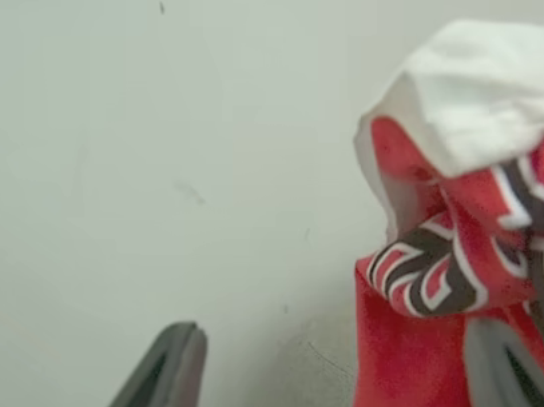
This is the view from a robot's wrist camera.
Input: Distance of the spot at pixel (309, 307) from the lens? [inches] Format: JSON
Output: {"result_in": 31.3}
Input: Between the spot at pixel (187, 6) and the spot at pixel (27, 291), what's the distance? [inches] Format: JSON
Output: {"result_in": 10.8}
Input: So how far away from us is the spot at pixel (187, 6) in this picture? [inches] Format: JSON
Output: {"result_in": 22.8}
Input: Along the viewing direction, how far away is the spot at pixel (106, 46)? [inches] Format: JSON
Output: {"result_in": 21.2}
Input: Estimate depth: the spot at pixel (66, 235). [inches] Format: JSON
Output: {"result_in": 21.9}
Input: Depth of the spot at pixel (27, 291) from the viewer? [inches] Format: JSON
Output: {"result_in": 21.4}
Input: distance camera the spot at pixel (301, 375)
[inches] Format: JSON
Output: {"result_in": 23.6}
